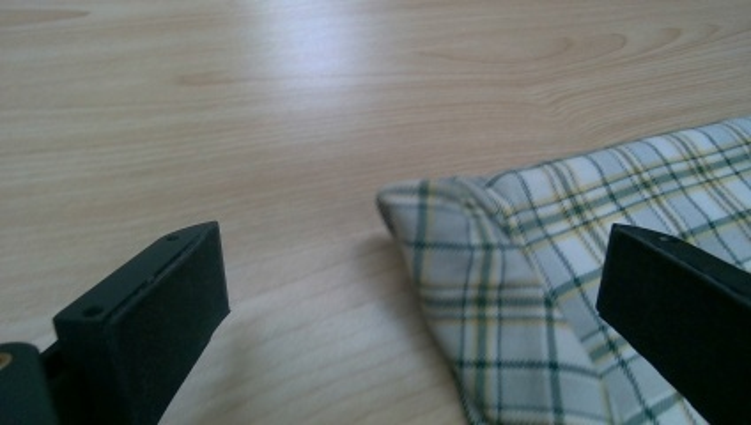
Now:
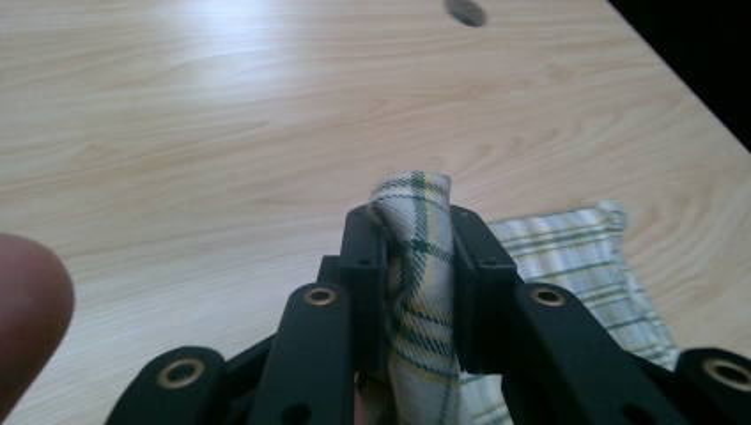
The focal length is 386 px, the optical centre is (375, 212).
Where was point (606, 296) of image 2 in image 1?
out of view
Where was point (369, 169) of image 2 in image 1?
[541, 37]
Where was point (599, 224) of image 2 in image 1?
out of view
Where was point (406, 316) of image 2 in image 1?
moved
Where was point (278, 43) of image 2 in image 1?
out of view
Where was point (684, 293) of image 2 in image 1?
out of view
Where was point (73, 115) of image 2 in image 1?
out of view
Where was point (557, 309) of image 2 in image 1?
on the gripper
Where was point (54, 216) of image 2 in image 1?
[213, 47]
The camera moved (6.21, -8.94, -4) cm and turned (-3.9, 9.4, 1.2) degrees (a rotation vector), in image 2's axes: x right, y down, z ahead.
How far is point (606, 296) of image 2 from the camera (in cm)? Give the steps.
Same point in image 1: out of view, so can't triangulate
Estimated depth ≈ 27.0 cm
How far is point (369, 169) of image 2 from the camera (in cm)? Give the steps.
Same point in image 1: (541, 37)
Lens distortion: small
Corrected for the turn = (541, 37) rotated by (3.9, -9.4, -1.2) degrees = (471, 12)
Shift in y = 12 − 169 = -157 px
Pixels from centre = 12 − 212 = -200 px
Depth = (focal length × move down − pixels from centre × move ahead) ÷ shift = (386 × (-8.94) − (-200) × (-4)) ÷ (-157) = (-3450.84 − 800) ÷ (-157) = -4250.84 ÷ (-157) = 27.1 cm
